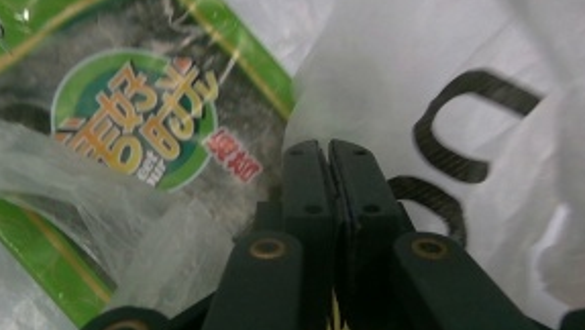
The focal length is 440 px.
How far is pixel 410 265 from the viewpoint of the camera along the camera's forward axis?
0.222 feet

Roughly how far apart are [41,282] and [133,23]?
0.085 metres

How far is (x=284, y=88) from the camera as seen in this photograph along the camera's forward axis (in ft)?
0.531

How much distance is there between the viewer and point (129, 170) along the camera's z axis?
5.23 inches

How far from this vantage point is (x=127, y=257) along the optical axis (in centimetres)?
10.7

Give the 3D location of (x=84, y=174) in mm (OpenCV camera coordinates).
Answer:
(-53, 2, 112)

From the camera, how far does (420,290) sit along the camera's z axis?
2.44 inches

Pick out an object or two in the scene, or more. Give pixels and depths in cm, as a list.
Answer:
- green seaweed snack packet (115,98): 13.8 cm

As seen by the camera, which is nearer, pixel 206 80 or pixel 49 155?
pixel 49 155

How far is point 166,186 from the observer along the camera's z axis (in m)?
0.134

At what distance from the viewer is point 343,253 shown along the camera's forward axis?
83 millimetres

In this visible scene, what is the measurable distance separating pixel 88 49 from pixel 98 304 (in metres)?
0.081

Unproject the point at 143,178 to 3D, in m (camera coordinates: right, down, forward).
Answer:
(-0.045, 0.004, 0.132)

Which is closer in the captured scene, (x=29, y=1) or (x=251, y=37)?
(x=29, y=1)

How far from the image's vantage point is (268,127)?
0.155m

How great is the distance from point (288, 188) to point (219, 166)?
0.060m

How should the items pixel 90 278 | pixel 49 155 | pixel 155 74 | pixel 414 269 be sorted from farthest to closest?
pixel 155 74
pixel 49 155
pixel 90 278
pixel 414 269
